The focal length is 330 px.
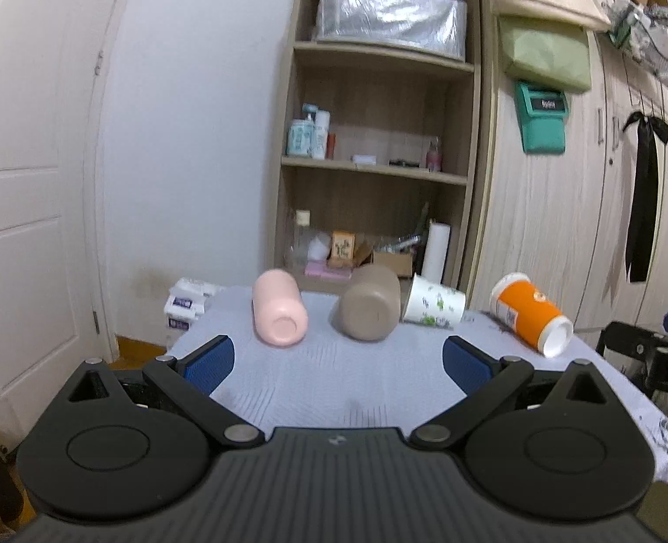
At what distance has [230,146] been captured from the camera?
105.9cm

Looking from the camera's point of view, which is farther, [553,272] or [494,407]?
[553,272]

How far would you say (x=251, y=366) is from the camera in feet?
1.003

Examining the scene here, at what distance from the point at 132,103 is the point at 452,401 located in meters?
1.410

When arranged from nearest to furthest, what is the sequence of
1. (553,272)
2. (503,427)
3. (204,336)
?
(503,427) < (204,336) < (553,272)

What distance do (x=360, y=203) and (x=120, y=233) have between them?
99.1 centimetres

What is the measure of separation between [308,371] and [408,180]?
0.827m

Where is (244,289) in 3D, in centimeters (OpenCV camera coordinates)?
(-14.1, 2.8, 50.3)

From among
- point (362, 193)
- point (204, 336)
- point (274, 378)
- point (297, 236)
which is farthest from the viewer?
point (362, 193)

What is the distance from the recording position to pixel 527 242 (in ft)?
2.301

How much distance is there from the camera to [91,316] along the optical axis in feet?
3.628

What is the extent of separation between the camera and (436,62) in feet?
2.121

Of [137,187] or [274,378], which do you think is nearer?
[274,378]

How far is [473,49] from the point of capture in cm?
63.5

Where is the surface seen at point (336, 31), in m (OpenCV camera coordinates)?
(0.006, -0.568, 0.626)

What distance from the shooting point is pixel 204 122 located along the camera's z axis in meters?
1.035

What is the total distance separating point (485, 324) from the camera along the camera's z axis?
0.458 meters

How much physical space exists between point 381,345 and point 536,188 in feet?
1.934

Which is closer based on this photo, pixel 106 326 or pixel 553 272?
pixel 553 272

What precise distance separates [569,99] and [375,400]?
2.783 ft

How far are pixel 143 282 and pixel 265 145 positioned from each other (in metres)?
0.760

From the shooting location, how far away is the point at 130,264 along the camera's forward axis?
1.191 meters

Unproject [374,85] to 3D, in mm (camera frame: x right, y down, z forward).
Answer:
(129, -587, 915)
